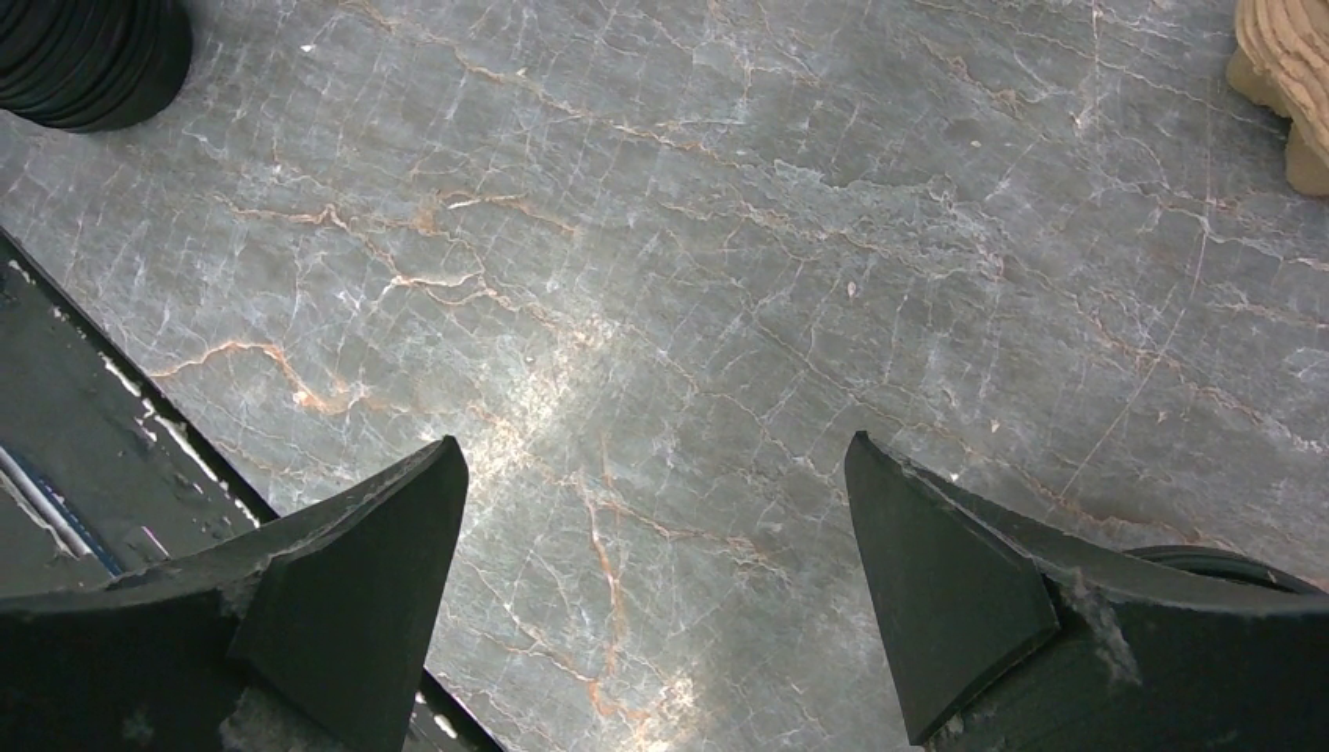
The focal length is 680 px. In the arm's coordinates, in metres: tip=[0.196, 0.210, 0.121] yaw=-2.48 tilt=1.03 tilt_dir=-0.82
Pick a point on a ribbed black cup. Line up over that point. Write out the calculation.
Ribbed black cup: pixel (94, 54)
Spot straight below the gripper: (698, 460)
Offset right in the image ≈ -0.244 m
Offset up in the image ≈ 0.165 m
Image right, in the arm's axes = (cos(yaw), sin(yaw)) = (cos(-2.48), sin(-2.48)) = (-0.789, -0.614)
Image up, in the arm's axes = (-sin(yaw), cos(yaw)) = (0.614, -0.789)
Move = offset right × image right + offset up × image up = -0.244 × (-0.789, -0.614) + 0.165 × (0.614, -0.789) = (0.294, 0.020) m
Goal = tip + move = (0.196, 0.210) + (0.294, 0.020) = (0.490, 0.230) m
Distance to move = √(0.294² + 0.020²) = 0.295 m
Lined up already (within 0.02 m)? 0.295 ≥ 0.02, so no
